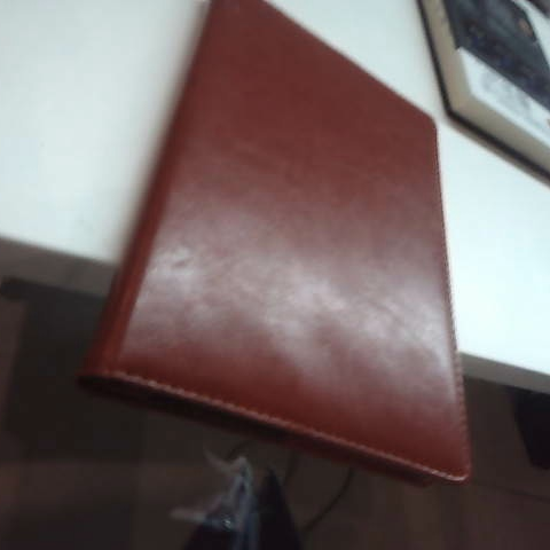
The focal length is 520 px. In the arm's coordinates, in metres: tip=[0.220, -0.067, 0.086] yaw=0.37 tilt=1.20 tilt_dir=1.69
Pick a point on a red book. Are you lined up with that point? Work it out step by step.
Red book: pixel (296, 285)
Spot straight below the gripper: (155, 524)
Gap right in the image ≈ 0.036 m
Gap up in the image ≈ 0.084 m
Image right, in the arm's axes = (cos(yaw), sin(yaw)) = (cos(0.37), sin(0.37)) = (0.932, 0.362)
Image up, in the arm's axes = (-sin(yaw), cos(yaw)) = (-0.362, 0.932)
Move = gap right × image right + gap up × image up = 0.036 × (0.932, 0.362) + 0.084 × (-0.362, 0.932) = (0.003, 0.091) m
Target = tip + move = (0.220, -0.067) + (0.003, 0.091) = (0.223, 0.024) m
Length of the move = √(0.003² + 0.091²) = 0.091 m
Lined up (within 0.02 m)? 0.091 ≥ 0.02, so no
